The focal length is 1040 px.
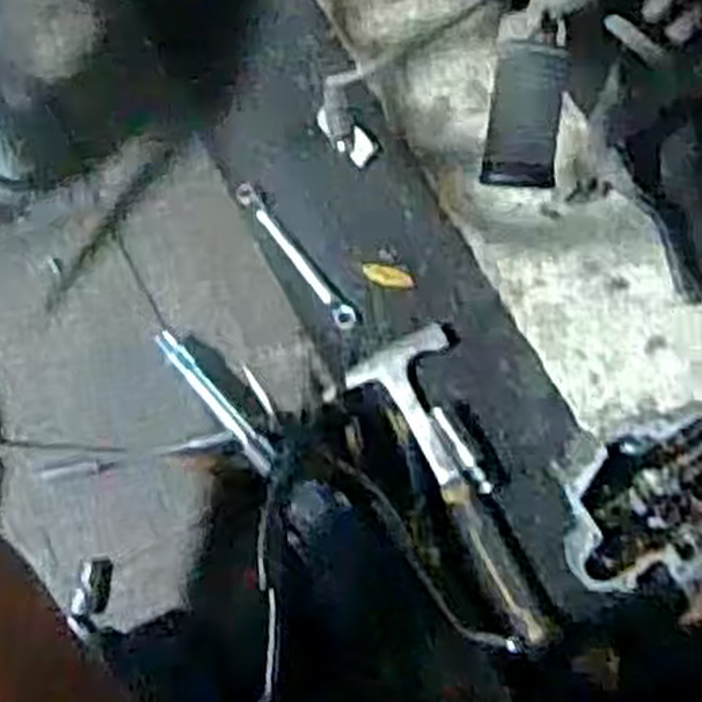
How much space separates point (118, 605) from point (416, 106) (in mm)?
497

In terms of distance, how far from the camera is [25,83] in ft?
3.07

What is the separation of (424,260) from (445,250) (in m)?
0.02

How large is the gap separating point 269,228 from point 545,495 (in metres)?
0.33

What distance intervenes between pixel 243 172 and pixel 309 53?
12.8cm

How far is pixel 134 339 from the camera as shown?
0.90 metres

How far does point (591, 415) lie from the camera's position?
0.89 metres

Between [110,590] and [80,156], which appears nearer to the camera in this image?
[110,590]

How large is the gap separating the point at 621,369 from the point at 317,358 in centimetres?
25.5

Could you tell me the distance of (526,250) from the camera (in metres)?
0.91

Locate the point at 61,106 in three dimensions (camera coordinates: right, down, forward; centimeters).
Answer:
(-26.9, -22.7, 94.1)

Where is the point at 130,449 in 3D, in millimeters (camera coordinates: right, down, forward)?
(-186, 82, 880)

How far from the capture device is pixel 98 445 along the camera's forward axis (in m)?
0.88

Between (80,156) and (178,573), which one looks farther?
(80,156)

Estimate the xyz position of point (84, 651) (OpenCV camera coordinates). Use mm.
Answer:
(-206, 230, 818)

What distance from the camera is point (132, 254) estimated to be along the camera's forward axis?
0.92 metres

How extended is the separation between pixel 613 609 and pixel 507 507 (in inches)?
4.23

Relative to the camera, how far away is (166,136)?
946 mm

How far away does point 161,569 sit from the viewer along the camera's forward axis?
849mm

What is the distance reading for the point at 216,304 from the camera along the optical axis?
907 millimetres
